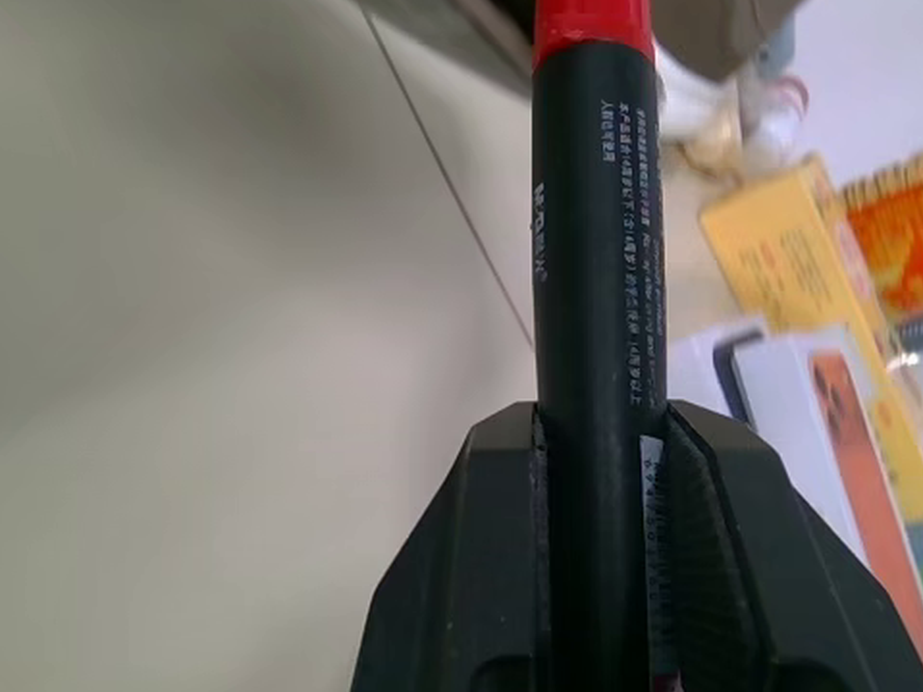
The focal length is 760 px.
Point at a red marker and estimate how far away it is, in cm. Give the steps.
Position in the image: (598, 238)
Opposite edges: (538, 364), (664, 359)
Size in the image = √((664 - 538)² + (364 - 359)²) = 126 px
Real size ≈ 1.6 cm
Distance from the camera = focal length · real size / size in the image = 760 · 1.6 / 126 = 9.7 cm
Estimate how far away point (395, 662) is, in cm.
6.1
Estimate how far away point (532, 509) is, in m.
0.071
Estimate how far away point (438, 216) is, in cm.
25.1
